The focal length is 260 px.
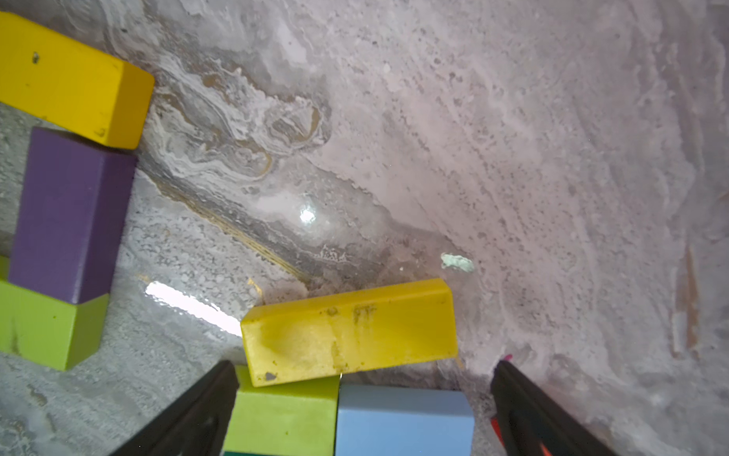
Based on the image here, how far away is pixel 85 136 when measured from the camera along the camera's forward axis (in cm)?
9.7

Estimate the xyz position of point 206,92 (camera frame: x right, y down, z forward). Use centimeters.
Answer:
(-6.6, -5.3, 10.9)

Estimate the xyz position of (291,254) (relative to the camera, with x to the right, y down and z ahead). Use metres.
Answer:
(-0.033, 0.011, 0.120)

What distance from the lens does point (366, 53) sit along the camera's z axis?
0.108 meters

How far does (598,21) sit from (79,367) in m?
0.273

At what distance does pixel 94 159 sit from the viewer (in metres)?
0.098

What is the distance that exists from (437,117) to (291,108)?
2.44 inches

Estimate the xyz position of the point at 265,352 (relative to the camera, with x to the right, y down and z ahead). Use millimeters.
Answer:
(-42, 49, 111)

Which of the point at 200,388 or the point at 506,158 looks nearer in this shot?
the point at 200,388

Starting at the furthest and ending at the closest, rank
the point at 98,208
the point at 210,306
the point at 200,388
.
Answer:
1. the point at 210,306
2. the point at 98,208
3. the point at 200,388

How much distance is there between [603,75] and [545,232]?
0.212 ft

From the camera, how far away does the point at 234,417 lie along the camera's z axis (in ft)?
0.375

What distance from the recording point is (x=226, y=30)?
10.6 centimetres

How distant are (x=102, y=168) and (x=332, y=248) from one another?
92 mm

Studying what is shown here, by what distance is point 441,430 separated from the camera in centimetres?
11.6

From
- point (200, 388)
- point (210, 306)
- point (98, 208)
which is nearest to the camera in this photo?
point (200, 388)

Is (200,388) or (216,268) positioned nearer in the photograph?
(200,388)

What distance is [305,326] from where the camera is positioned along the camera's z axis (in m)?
0.110

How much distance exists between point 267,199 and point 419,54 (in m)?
0.085

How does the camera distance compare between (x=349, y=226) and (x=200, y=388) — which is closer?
(x=200, y=388)

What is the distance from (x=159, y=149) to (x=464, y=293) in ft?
0.484

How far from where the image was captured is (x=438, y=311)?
10.9cm

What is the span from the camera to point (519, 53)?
110 millimetres
